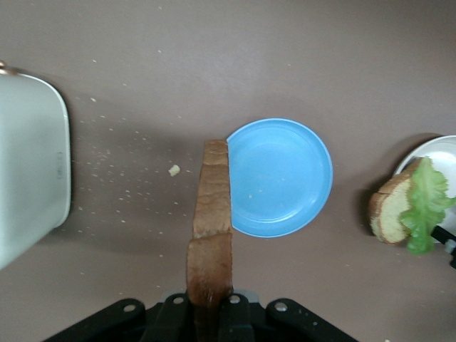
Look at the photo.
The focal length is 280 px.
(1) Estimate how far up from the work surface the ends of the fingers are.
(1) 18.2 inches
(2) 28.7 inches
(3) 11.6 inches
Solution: 3
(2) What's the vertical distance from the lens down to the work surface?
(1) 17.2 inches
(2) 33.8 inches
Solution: 1
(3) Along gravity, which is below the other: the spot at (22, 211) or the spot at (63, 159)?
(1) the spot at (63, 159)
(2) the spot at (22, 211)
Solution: 1
